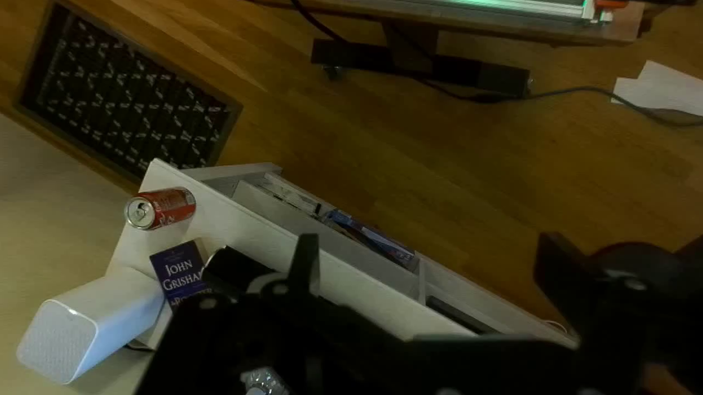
[request] What depth would a depth sensor at the camera report for point <672, 59>, in centimeters? No need to be exact. Say it as you would aloud.
[reply] One hundred fifteen centimetres.
[request] How far does point <314, 126> lie from the point of view of this shot, in centimeters? No need to be exact. Say it as you would aloud.
[reply] One hundred thirty-six centimetres.
[request] Estimate the true distance between point <266, 57> and point <511, 284>. Measure in centimeters. No need to be exact. Say it as you would aloud.
[reply] One hundred eleven centimetres.
[request] Work out which of point <266, 57> and point <187, 227> is closer to the camera.
[reply] Point <187, 227>.
[request] Estimate depth: point <511, 284>. Measure in centimeters. No need to be exact. Say it as you would aloud.
[reply] One hundred thirty centimetres.
[request] Point <30, 175> — depth, in centimeters? No need to be exact. Say it as you would aloud.
[reply] One hundred thirty-four centimetres.
